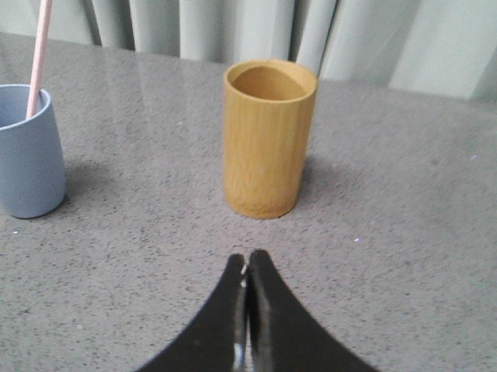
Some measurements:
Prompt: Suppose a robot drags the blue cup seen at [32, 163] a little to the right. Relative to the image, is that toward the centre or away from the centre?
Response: toward the centre

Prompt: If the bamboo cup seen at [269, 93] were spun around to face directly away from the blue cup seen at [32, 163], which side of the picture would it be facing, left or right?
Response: right

